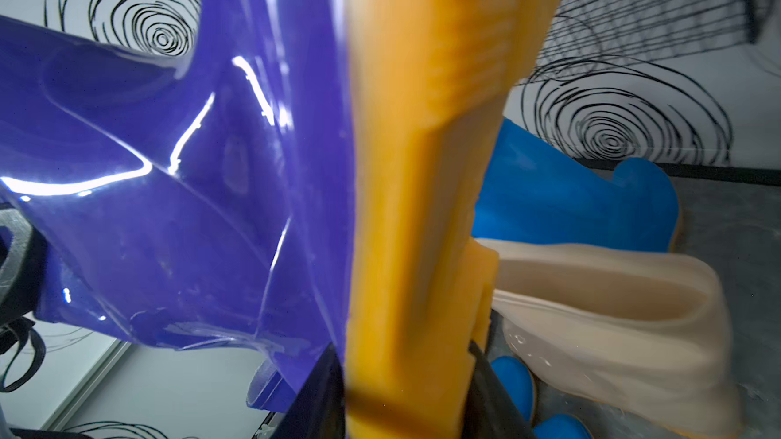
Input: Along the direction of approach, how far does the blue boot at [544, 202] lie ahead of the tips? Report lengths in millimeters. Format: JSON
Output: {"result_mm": 257}
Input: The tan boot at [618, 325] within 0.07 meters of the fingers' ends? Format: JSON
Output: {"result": false}
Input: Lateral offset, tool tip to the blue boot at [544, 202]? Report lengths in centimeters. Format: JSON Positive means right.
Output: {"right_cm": 17.3}
